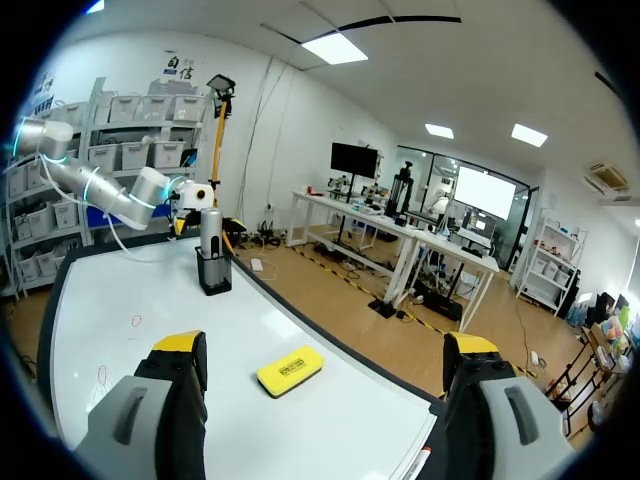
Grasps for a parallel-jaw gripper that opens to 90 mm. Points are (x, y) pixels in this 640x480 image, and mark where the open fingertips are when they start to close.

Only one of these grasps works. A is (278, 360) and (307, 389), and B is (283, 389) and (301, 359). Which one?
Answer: A

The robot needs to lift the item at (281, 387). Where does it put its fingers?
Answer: [[288, 350], [323, 383]]

